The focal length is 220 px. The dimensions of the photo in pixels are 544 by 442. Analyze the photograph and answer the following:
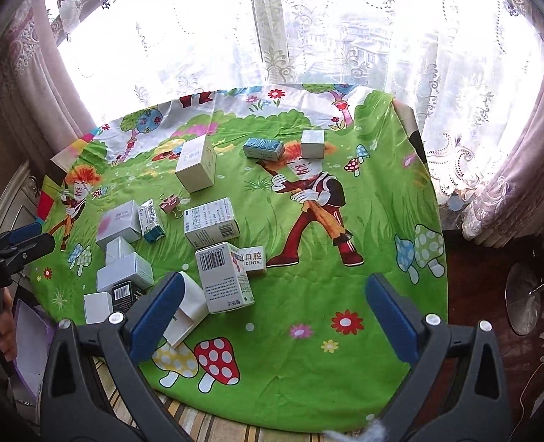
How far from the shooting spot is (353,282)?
235 millimetres

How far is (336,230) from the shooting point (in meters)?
0.279

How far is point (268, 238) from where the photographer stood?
286 millimetres

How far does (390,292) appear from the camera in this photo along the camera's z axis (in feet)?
0.285

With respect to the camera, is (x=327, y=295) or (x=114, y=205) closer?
(x=327, y=295)

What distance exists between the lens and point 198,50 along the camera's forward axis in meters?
0.449

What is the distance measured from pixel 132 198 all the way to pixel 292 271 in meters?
0.356

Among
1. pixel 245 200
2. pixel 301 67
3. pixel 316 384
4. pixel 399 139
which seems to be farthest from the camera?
pixel 301 67

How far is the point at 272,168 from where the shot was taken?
37.1 cm

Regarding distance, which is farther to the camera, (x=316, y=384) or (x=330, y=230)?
(x=330, y=230)

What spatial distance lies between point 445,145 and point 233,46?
0.788 meters

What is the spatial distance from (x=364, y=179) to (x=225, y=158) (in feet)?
0.848

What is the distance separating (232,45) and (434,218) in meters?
0.629

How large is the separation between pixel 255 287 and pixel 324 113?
39.0cm

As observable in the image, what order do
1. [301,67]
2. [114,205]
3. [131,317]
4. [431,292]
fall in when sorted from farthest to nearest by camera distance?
1. [301,67]
2. [114,205]
3. [431,292]
4. [131,317]

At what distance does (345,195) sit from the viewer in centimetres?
31.3

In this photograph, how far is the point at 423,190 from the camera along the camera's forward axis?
21.1cm

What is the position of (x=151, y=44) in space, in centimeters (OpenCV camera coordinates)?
(-35.0, -49.3, 39.3)

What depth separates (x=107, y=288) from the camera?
228mm

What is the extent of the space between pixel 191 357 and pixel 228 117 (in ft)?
1.650

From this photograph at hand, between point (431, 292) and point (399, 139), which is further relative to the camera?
point (399, 139)

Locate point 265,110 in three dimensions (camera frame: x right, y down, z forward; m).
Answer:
(-0.016, -0.264, 0.473)

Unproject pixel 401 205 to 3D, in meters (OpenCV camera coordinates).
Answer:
(0.174, -0.019, 0.256)
